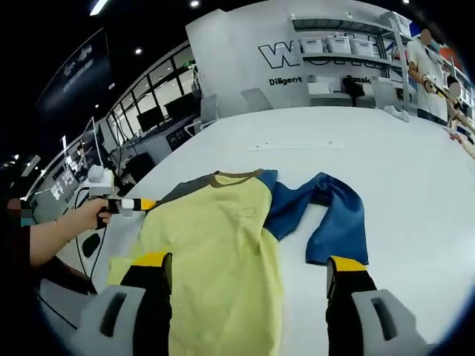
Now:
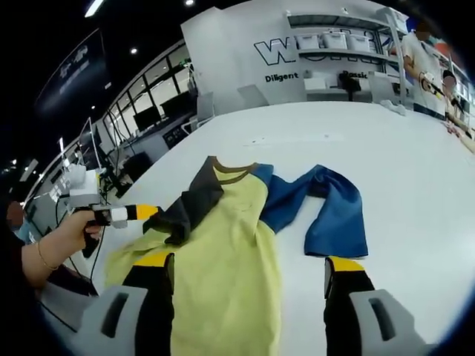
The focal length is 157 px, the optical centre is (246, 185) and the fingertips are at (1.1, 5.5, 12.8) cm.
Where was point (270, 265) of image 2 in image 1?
[272, 272]
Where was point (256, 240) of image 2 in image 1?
[259, 248]
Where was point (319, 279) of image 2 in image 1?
[321, 286]
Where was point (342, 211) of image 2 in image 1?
[344, 220]
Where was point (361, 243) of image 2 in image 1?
[362, 252]
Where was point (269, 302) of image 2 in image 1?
[270, 308]
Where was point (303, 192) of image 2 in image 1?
[306, 200]
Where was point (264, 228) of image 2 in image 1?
[267, 235]
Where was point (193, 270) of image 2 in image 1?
[196, 275]
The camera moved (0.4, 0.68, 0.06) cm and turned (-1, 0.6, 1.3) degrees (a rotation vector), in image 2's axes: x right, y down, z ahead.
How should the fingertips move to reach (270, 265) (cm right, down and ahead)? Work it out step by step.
Match in image 1: (272, 272)
Lens distortion: too large to triangulate
Estimated depth ≈ 17.0 cm
Right of the camera ≈ 2.9 cm
Down from the camera ≈ 9.6 cm
From the fingertips = (right, down, depth) - fingertips = (2.9, 9.6, 17.0) - (1.1, 5.5, 12.8) = (1.8, 4.1, 4.2) cm
If I closed now, would that point be between the fingertips? no
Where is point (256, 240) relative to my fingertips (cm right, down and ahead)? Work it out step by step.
Match in image 1: (259, 248)
Lens distortion: small
Without the rotation = (259, 248) rotated by (1, -0.6, -1.3) degrees = (259, 244)
Parallax in y = 244 - 240 = 4 px, too small to triangulate
Estimated depth ≈ 19.6 cm
Right of the camera ≈ 1.3 cm
Down from the camera ≈ 7.2 cm
From the fingertips = (right, down, depth) - fingertips = (1.3, 7.2, 19.6) - (1.1, 5.5, 12.8) = (0.2, 1.7, 6.8) cm
If I closed now, would that point be between the fingertips? no
